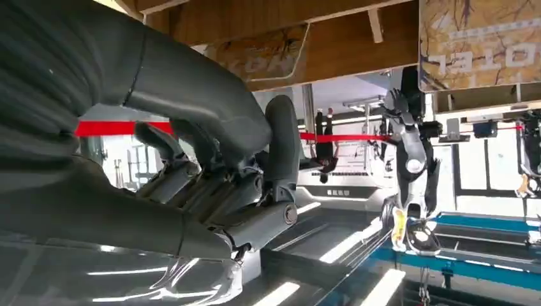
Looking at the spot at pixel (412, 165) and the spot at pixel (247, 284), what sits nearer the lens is the spot at pixel (412, 165).
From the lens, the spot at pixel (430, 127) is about 1.73 m away.
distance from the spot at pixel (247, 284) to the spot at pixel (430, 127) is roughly 3.23 m
